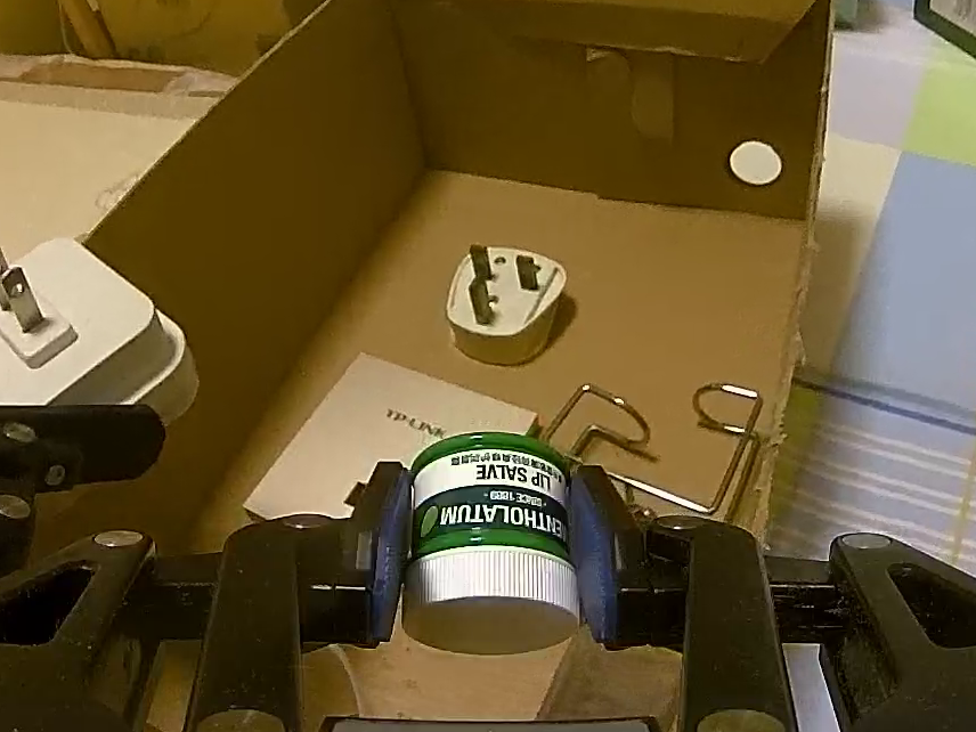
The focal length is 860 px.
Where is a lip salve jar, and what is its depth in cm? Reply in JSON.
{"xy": [488, 537], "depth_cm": 12.0}
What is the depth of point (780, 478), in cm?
30.4
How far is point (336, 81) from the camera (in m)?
0.371
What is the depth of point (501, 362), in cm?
35.8
